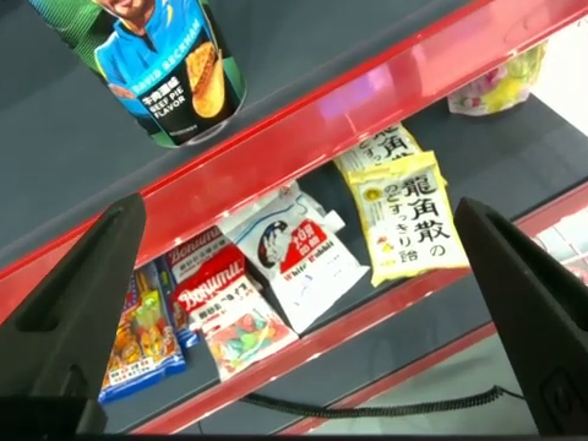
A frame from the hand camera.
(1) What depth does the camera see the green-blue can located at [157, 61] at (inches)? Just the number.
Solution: 6.9
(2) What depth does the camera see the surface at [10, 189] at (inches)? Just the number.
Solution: 9.9
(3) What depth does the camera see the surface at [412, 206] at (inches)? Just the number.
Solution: 23.7
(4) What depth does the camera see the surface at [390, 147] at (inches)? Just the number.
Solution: 26.0
